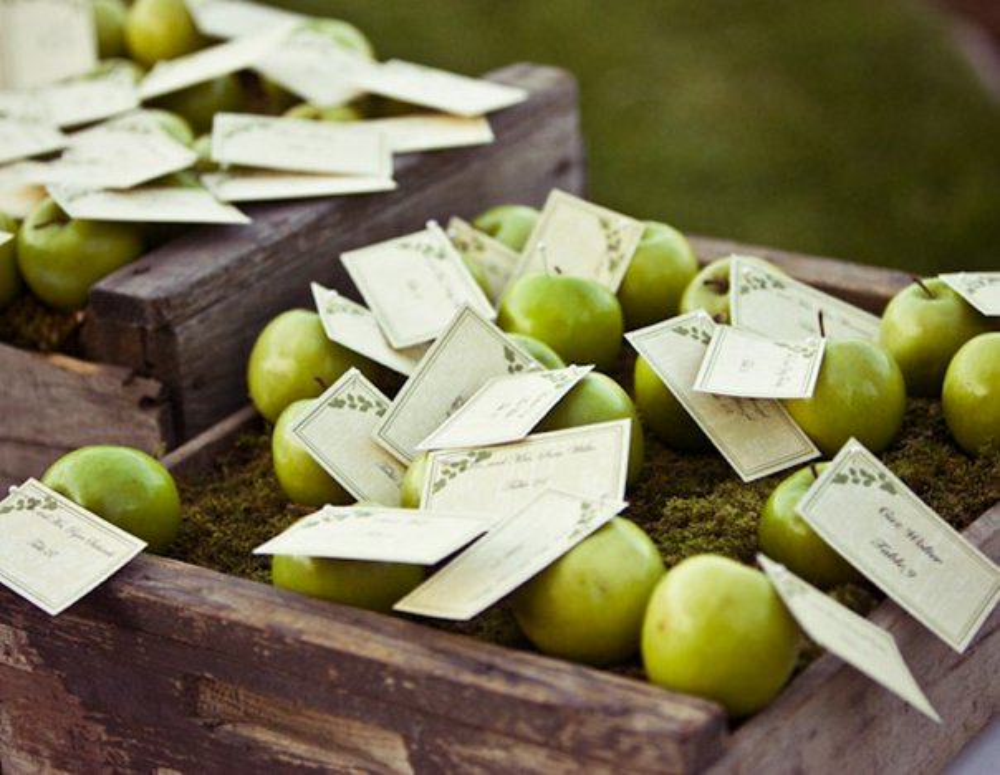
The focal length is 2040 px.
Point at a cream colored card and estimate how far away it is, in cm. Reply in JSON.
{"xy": [378, 535], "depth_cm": 83.0}
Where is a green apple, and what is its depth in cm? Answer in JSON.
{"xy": [719, 635], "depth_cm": 76.9}
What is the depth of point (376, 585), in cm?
84.0
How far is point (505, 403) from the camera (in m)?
0.933
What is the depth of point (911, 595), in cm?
82.0
